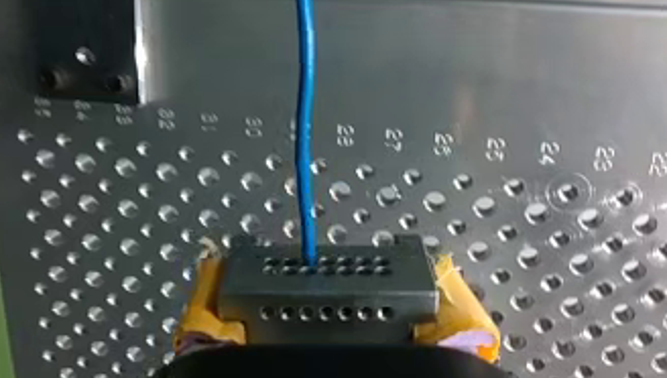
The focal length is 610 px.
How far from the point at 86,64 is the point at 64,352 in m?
0.155

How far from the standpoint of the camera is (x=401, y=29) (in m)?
0.237

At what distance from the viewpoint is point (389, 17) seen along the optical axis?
0.236 metres

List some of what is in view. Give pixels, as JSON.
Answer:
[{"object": "thin blue cable", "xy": [301, 86]}]

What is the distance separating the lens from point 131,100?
260 mm

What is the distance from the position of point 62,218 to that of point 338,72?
0.153 m

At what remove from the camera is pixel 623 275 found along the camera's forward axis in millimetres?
250

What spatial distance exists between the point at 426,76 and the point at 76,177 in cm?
16.7

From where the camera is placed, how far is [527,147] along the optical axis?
0.241 m

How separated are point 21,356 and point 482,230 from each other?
0.822 feet

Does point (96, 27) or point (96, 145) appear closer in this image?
point (96, 27)

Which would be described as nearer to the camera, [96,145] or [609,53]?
[609,53]

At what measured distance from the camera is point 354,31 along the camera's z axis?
0.240 metres

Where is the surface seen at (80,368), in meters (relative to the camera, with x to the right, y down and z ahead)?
(-0.133, 0.095, 0.320)

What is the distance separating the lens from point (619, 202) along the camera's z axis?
24.2 cm

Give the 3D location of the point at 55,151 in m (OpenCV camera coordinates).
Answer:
(-0.129, -0.017, 0.281)

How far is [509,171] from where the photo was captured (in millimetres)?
246

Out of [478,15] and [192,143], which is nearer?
[478,15]
